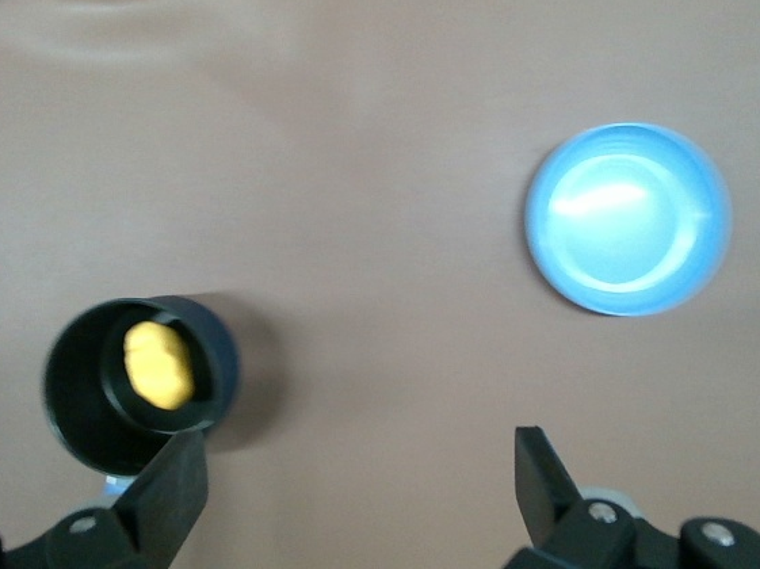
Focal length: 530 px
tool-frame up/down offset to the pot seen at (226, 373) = 10.3 cm down.
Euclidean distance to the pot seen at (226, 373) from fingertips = 38.1 cm.
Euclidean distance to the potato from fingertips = 43.5 cm.
